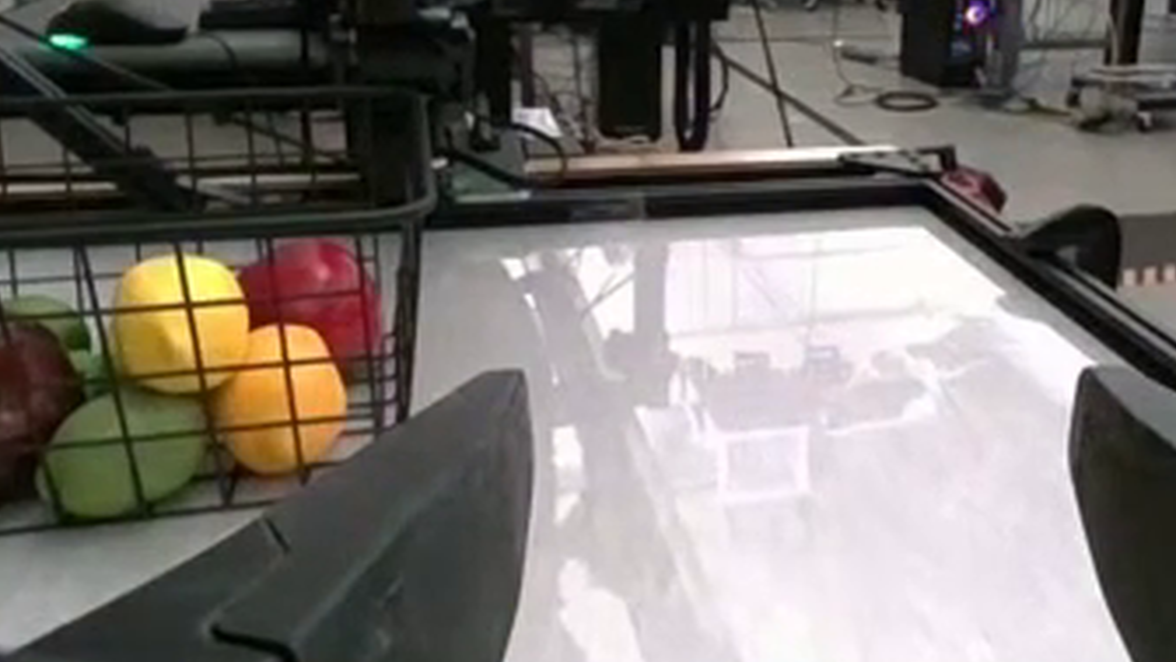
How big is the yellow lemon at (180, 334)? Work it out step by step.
True span ≈ 5.1 cm
Endpoints: (180, 257), (180, 394)
Apparent span = 394 − 257 = 137 px
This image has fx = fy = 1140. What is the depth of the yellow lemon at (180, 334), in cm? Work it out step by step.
Depth = focal length × true span ÷ apparent span = 1140 × 5.1 ÷ 137 = 42.4 cm
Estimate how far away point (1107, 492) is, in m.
0.10
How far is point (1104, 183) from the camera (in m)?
3.59
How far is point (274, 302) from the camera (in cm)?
46.7
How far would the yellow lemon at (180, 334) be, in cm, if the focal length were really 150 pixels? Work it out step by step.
Depth = focal length × true span ÷ apparent span = 150 × 5.1 ÷ 137 = 5.6 cm
